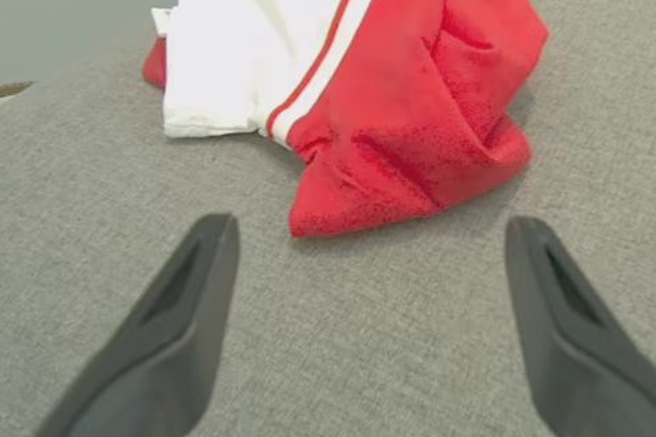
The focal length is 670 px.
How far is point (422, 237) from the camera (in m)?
0.226
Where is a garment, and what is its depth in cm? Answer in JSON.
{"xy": [347, 46], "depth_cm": 25.2}
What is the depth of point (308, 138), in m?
0.236
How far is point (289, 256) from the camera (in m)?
0.223
